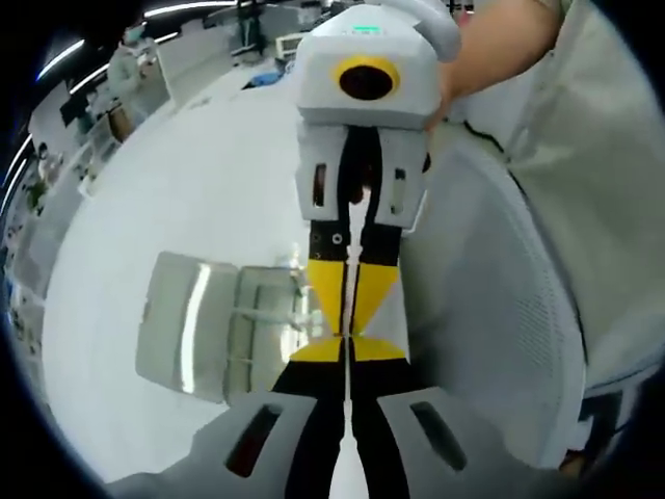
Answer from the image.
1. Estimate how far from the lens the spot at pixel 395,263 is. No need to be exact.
roughly 12 cm
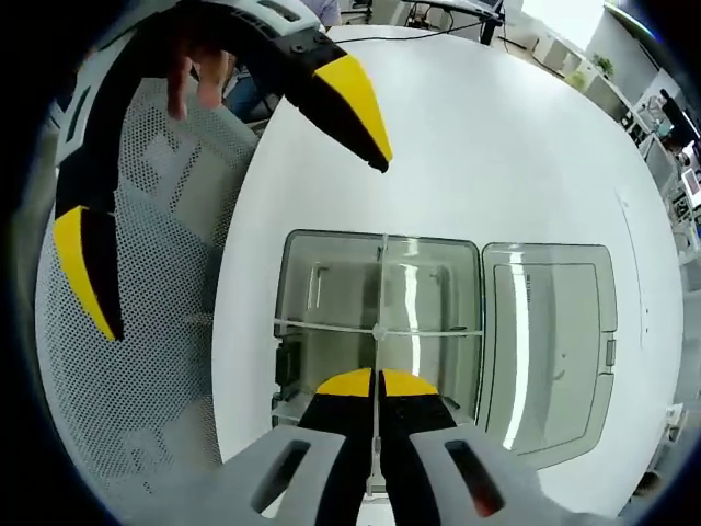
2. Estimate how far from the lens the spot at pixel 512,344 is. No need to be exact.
roughly 12 cm
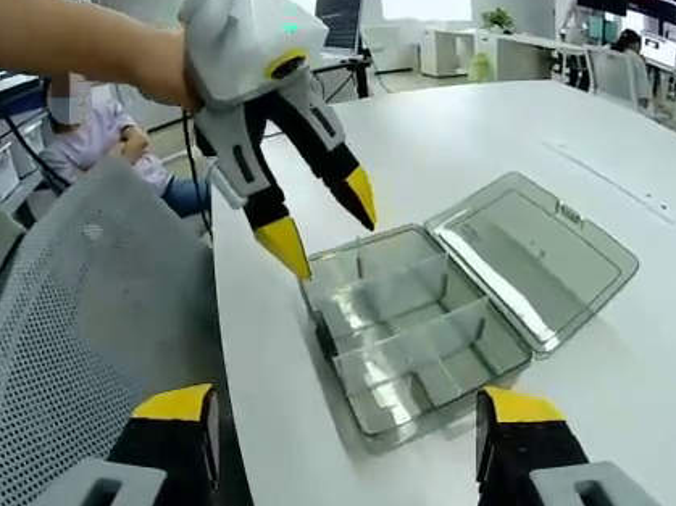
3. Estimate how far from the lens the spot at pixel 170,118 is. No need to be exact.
roughly 355 cm
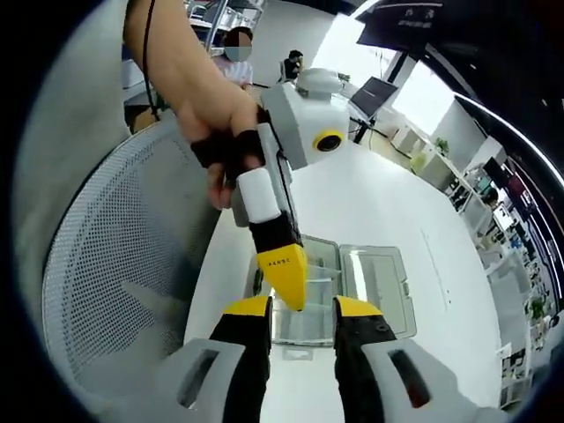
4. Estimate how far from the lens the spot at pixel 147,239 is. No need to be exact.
roughly 18 cm
